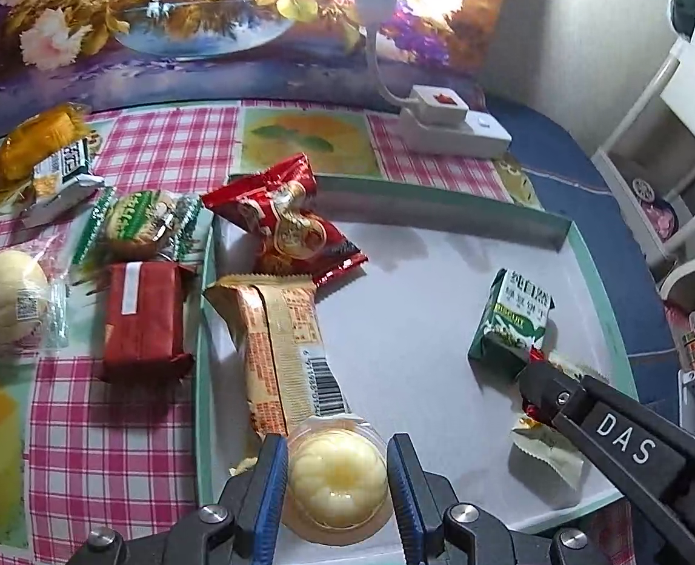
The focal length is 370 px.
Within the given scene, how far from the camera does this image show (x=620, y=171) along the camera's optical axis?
468 millimetres

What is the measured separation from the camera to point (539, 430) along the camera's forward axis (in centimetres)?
19.3

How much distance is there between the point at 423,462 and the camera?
7.21 inches

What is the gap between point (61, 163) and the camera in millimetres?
218

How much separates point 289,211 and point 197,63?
228mm

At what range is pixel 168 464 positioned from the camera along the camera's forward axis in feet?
0.516

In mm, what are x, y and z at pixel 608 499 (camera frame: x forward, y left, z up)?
(168, -176, -131)

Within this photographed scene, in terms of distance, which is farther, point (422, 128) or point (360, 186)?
point (422, 128)

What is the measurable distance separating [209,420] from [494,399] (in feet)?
0.553

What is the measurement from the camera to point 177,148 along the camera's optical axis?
27.8 centimetres

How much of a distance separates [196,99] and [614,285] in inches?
18.02

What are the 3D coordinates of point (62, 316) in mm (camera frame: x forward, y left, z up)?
(184, 179, -13)

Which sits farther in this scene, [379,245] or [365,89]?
[365,89]

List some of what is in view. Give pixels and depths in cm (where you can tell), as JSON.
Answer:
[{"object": "dark red pack", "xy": [145, 321], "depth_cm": 17.1}, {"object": "white power strip", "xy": [451, 121], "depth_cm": 31.7}, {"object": "green-wrapped biscuit", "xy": [142, 221], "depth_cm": 20.8}, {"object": "red bag", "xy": [287, 218], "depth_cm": 19.6}, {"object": "pale round bun", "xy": [11, 300]}, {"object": "orange bar", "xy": [284, 345], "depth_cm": 16.2}]

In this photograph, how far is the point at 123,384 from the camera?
0.569ft

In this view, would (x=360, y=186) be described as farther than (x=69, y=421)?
Yes

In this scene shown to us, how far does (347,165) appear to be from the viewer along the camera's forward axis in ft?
0.989
